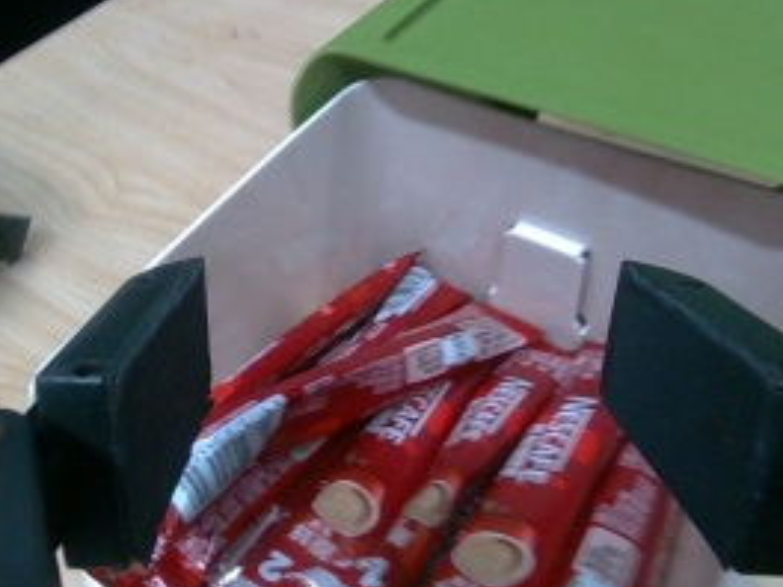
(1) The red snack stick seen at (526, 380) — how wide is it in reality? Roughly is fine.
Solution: roughly 16 millimetres
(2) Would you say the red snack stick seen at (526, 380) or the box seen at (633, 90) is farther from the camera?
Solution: the red snack stick
